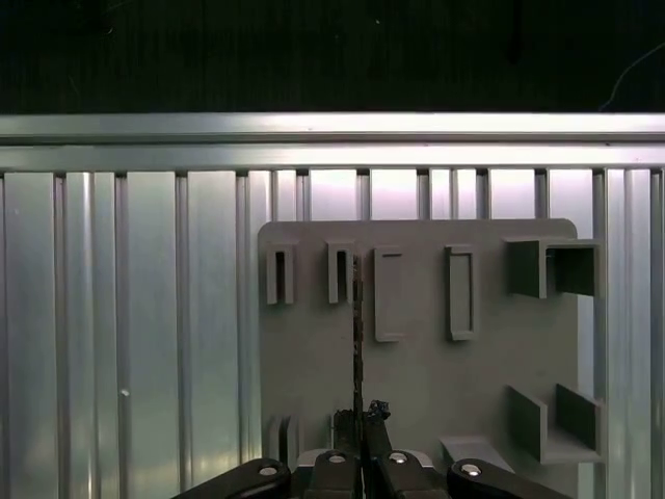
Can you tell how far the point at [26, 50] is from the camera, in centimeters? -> roughly 107.7 centimeters
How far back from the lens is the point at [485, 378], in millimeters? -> roughly 264 millimeters
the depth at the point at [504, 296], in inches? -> roughly 10.4 inches
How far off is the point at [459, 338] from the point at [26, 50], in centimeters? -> roughly 134.7 centimeters
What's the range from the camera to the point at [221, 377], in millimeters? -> roughly 268 millimeters
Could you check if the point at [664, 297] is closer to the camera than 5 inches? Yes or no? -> no
